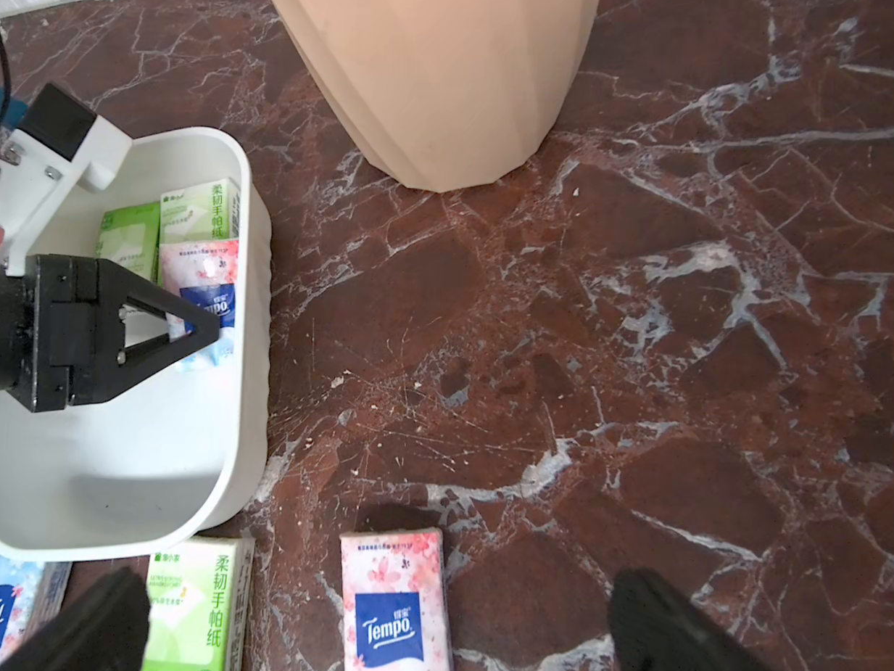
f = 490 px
- the storage box near [119, 494] lateral displacement from the fingertips (centimetres): left by 17.1
- axial distance tip to the pink floral packet near [202, 281] (centimetres): 21.6
- lateral correction for the pink floral packet near [202, 281]: left
- remaining end effector advance to the storage box near [119, 494] (centimetres): 17.2
